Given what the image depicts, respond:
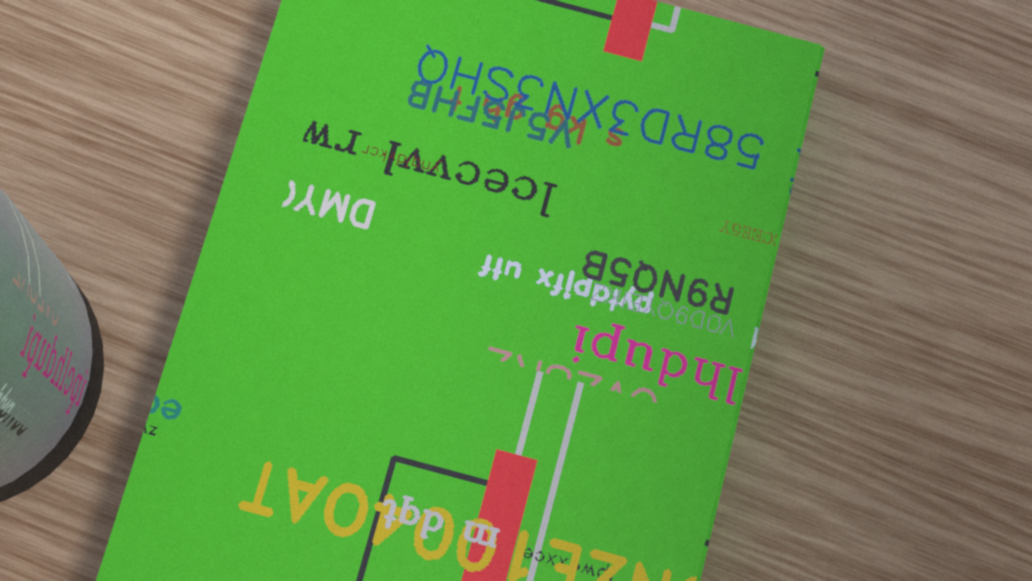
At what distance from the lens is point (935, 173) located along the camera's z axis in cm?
42.2

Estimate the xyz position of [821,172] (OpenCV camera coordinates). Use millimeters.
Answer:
(73, -28, 421)

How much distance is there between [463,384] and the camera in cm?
38.5

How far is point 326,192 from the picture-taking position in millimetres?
394

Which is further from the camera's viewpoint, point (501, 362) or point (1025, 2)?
point (1025, 2)

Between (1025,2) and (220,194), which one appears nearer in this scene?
(220,194)

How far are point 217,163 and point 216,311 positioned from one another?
1.77 inches

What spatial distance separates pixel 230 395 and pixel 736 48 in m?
0.140

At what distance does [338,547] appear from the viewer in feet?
1.230

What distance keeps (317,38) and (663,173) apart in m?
0.085

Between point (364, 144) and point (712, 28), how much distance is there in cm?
8.5

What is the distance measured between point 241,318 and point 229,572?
5.5cm

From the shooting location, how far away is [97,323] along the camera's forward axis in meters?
0.404

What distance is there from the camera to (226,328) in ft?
1.264

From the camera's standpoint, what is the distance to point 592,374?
38.7 centimetres

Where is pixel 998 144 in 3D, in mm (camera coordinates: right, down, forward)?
(116, -35, 425)

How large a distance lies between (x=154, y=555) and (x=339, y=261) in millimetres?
75

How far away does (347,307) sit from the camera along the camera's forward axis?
0.388 metres

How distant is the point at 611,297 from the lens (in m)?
0.391

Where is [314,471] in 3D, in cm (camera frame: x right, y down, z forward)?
(-4.3, 3.9, 37.9)
